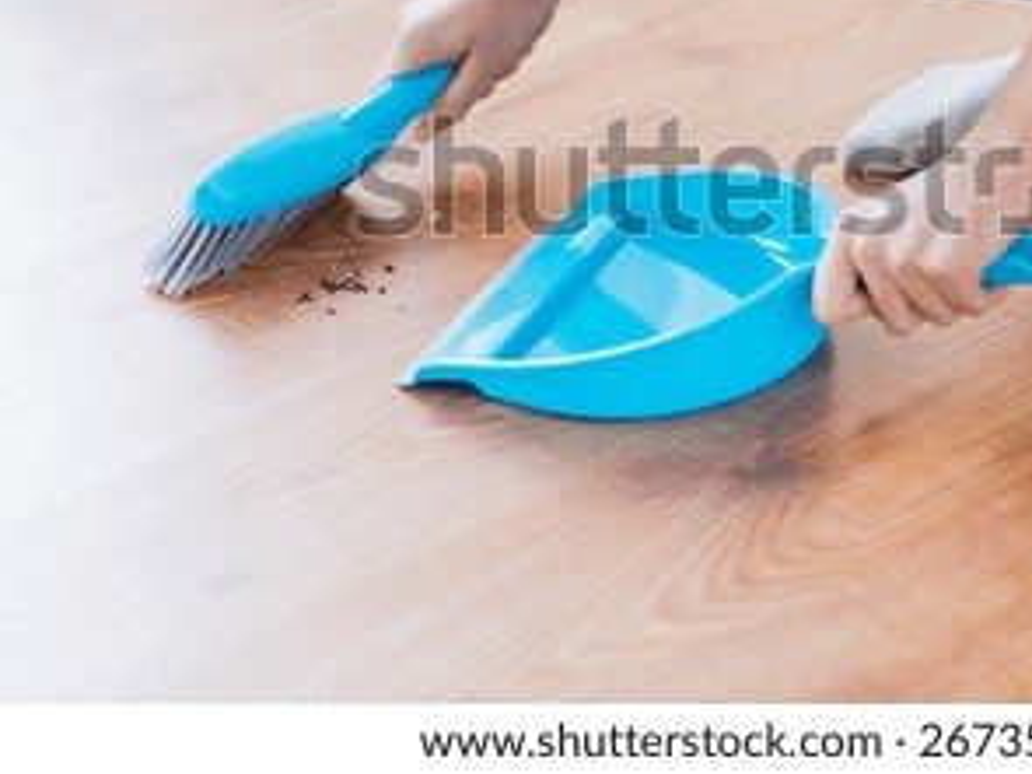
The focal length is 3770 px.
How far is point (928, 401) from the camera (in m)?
1.662
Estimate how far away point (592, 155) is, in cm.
185.2
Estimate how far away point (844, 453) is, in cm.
162.9
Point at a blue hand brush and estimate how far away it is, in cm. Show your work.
Pixel: (285, 180)
Opposite edges: (152, 278), (449, 64)
Apparent size = √((449 − 152)² + (278 − 64)²) = 366 px
Actual size ≈ 17.0 cm
Distance = focal length × actual size ÷ apparent size = 3770 × 17.0 ÷ 366 = 175.1 cm
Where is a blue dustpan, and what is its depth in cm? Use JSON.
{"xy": [662, 299], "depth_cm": 170.7}
